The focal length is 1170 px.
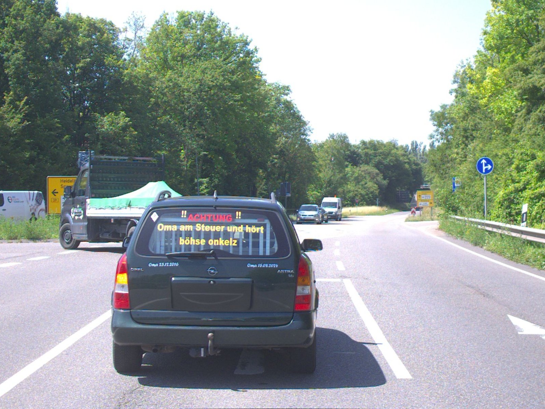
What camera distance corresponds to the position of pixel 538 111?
48034 mm

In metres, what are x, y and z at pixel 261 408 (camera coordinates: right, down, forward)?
(-0.08, 1.42, 8.22)

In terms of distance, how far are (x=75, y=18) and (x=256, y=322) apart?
6174 centimetres

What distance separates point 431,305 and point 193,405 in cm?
808

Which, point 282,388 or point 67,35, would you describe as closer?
point 282,388

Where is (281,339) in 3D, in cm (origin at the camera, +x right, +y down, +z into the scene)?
(6, 100, 871)

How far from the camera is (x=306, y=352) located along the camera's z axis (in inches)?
356

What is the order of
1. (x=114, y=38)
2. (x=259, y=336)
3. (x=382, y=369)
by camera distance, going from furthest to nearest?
1. (x=114, y=38)
2. (x=382, y=369)
3. (x=259, y=336)

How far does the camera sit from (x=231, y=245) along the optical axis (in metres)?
9.49

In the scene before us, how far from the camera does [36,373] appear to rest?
9489 mm

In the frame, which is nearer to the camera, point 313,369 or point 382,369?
point 313,369

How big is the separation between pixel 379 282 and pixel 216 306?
11.1 meters

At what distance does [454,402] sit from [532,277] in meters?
13.4

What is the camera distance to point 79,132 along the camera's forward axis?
229 feet

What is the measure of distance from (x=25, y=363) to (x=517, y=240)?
2063 centimetres

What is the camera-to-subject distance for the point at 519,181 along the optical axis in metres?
41.0

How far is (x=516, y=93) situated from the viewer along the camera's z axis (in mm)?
52435

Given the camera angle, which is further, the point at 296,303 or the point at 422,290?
the point at 422,290

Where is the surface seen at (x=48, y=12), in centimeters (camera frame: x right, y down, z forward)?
(-1275, -1086, 6652)

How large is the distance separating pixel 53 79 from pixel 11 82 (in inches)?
178

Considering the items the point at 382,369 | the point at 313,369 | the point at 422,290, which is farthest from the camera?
the point at 422,290

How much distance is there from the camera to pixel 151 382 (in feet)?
30.0

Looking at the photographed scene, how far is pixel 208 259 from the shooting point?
28.8ft
